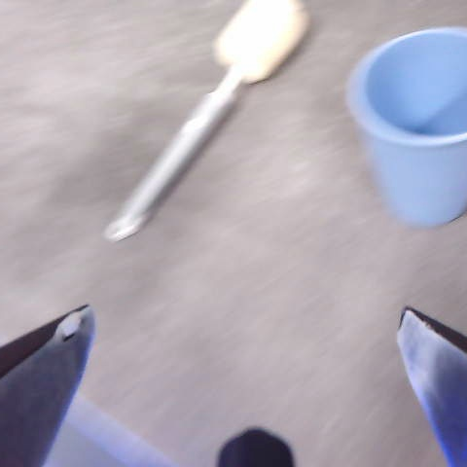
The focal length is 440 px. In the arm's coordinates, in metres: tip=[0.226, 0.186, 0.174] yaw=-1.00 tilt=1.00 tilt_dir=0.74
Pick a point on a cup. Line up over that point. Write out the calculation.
Cup: at (434, 96)
Where the gripper would land: (313, 426)
Gap right in the picture ≈ 0.097 m
Gap up in the picture ≈ 0.167 m
Picture right, in the arm's axes = (cos(yaw), sin(yaw)) = (cos(-1.00), sin(-1.00)) = (0.540, -0.841)
Picture up, in the arm's axes = (-sin(yaw), cos(yaw)) = (0.841, 0.540)
Move = gap right × picture right + gap up × picture up = 0.097 × (0.540, -0.841) + 0.167 × (0.841, 0.540) = (0.193, 0.009) m
New position = tip + move = (0.226, 0.186) + (0.193, 0.009) = (0.419, 0.195) m
Length of the move = √(0.193² + 0.009²) = 0.193 m
Lined up before moving (within 0.02 m)? 0.193 ≥ 0.02, so no
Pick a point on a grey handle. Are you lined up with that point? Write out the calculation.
Grey handle: at (216, 104)
Where the gripper would land: (313, 426)
Gap right in the picture ≈ -0.066 m
Gap up in the picture ≈ 0.277 m
Picture right, in the arm's axes = (cos(yaw), sin(yaw)) = (cos(-1.00), sin(-1.00)) = (0.540, -0.841)
Picture up, in the arm's axes = (-sin(yaw), cos(yaw)) = (0.841, 0.540)
Move = gap right × picture right + gap up × picture up = -0.066 × (0.540, -0.841) + 0.277 × (0.841, 0.540) = (0.197, 0.205) m
New position = tip + move = (0.226, 0.186) + (0.197, 0.205) = (0.423, 0.391) m
Length of the move = √(0.197² + 0.205²) = 0.284 m
Lined up (within 0.02 m)? 0.284 ≥ 0.02, so no
